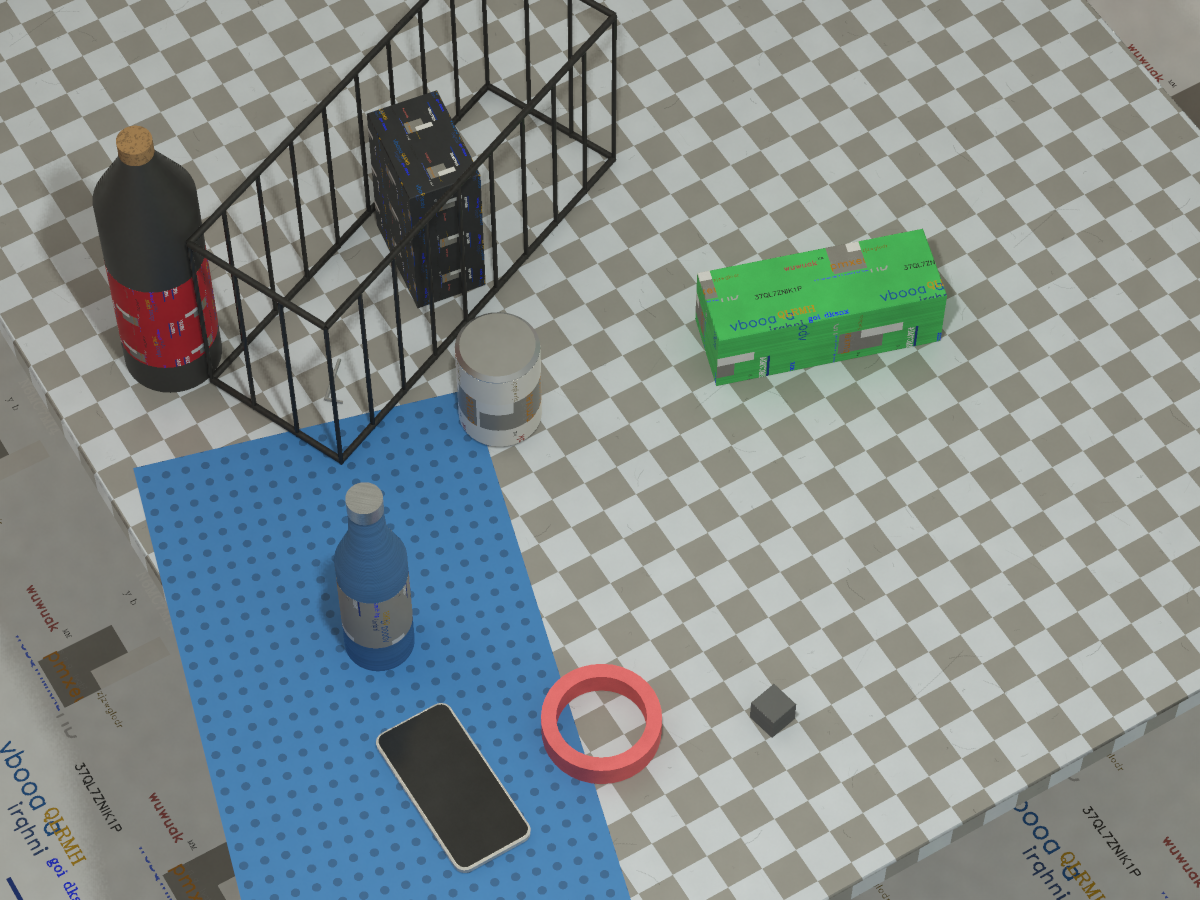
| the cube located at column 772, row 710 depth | 2.87 m |
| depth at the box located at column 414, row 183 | 2.99 m |
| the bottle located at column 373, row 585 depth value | 2.80 m |
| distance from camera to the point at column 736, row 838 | 2.84 m |
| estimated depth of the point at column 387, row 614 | 2.85 m |
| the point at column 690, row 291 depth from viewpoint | 3.14 m |
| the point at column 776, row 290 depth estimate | 3.05 m |
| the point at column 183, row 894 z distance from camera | 3.56 m |
